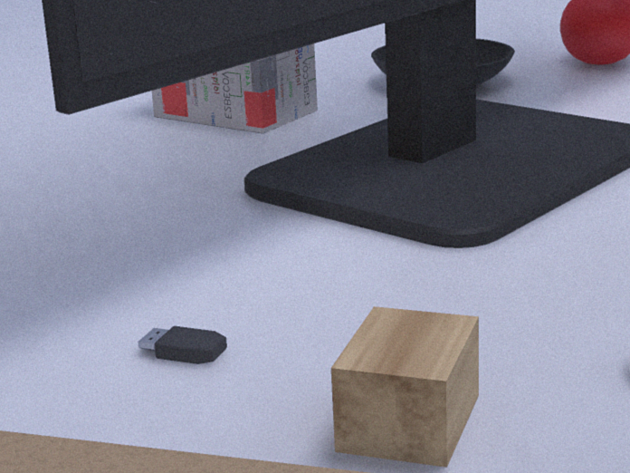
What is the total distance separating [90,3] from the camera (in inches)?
19.40

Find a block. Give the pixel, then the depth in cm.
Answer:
[405, 385], 41.5 cm

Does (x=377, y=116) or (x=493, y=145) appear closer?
(x=493, y=145)

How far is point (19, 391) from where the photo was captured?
0.49 meters

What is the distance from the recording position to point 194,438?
449 mm

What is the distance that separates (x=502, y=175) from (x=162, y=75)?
0.23 m

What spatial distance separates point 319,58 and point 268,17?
17.75 inches

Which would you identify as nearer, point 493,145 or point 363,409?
point 363,409

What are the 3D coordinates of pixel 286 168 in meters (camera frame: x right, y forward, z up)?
(-0.017, 0.713, 0.040)

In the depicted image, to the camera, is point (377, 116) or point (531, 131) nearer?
point (531, 131)

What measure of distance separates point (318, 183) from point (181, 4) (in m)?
0.18

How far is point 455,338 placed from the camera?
17.30 inches

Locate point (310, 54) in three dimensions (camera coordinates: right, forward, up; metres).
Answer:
(-0.003, 0.846, 0.126)

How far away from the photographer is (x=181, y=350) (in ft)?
1.65

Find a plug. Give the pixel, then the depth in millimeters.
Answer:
(185, 344), 505 millimeters

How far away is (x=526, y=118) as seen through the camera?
78.6 cm

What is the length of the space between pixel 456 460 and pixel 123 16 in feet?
0.75

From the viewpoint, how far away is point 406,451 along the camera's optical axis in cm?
42.5

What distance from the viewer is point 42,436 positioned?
377 mm

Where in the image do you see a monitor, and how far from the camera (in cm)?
(428,86), 69.7 cm
